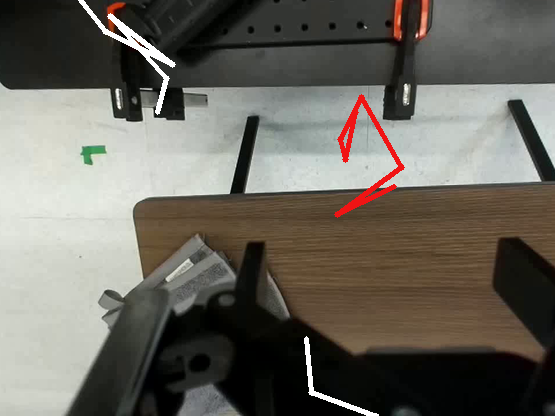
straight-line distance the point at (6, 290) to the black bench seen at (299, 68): 1.23 metres
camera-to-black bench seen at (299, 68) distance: 0.43 metres
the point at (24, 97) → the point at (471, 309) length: 1.17 metres
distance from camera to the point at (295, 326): 0.09 metres
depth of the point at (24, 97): 1.14 metres
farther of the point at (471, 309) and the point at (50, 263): the point at (50, 263)
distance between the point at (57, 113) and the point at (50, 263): 0.42 metres
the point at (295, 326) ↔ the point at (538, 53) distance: 0.43 metres
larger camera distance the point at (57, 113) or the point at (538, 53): the point at (57, 113)
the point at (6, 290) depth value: 1.29 metres
